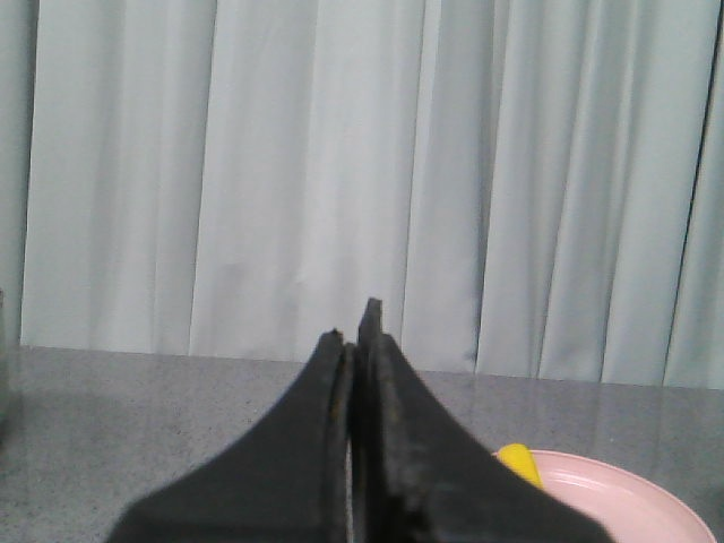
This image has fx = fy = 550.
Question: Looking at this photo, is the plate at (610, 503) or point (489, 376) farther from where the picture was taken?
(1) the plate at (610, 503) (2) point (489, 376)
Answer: (2)

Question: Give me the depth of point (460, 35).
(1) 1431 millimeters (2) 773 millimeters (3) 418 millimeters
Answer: (2)

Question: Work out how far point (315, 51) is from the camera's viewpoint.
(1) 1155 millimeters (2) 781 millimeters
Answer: (2)

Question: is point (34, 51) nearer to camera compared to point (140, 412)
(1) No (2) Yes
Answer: (1)

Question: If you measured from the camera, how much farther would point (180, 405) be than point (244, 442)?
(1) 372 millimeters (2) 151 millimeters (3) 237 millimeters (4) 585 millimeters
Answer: (4)

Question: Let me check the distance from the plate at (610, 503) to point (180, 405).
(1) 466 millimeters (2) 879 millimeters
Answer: (1)

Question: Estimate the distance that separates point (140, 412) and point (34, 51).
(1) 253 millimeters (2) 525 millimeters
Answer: (2)

